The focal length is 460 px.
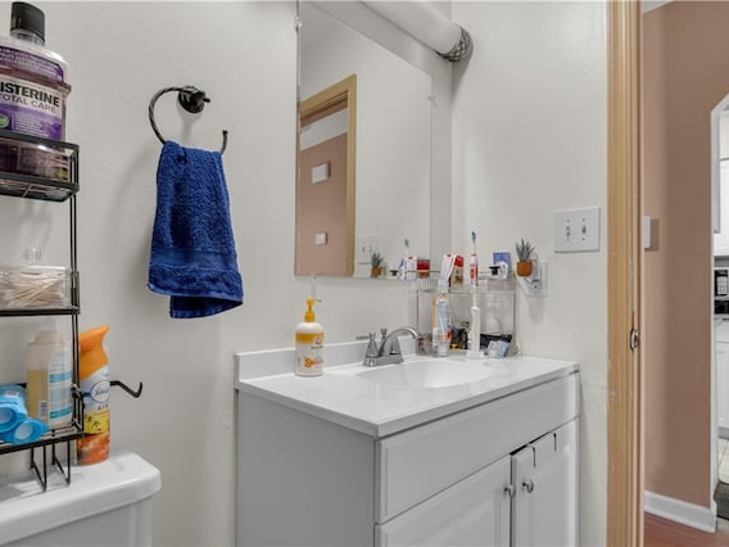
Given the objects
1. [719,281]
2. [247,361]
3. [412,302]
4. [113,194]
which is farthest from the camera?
[719,281]

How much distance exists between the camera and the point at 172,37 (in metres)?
1.01

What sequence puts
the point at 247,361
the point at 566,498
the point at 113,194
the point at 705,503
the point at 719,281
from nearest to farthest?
the point at 113,194 < the point at 247,361 < the point at 566,498 < the point at 705,503 < the point at 719,281

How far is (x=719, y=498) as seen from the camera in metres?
2.29

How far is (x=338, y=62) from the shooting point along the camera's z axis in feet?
4.49

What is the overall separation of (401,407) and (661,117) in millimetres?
2133

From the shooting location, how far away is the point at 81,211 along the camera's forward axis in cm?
87

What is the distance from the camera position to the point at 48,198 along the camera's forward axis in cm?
80

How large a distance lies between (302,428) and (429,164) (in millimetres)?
1131

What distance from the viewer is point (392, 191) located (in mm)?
1567

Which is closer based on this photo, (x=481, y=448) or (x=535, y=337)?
(x=481, y=448)

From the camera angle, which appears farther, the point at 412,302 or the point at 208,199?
the point at 412,302

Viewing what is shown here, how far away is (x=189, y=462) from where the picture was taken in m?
1.01

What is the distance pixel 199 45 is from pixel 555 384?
4.15 ft

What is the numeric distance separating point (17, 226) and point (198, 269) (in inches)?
12.3

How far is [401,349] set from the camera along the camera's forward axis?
1.47 metres

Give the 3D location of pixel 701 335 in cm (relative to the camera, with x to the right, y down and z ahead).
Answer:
(152, 28, 209)

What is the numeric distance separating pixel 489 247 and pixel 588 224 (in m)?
0.34

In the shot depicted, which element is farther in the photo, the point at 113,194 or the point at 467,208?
the point at 467,208

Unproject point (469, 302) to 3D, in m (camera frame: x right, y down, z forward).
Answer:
(0.39, 0.11, 1.72)

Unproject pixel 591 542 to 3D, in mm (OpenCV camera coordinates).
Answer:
(683, 812, 1390)

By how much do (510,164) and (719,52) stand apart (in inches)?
51.2

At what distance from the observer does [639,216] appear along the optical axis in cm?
136
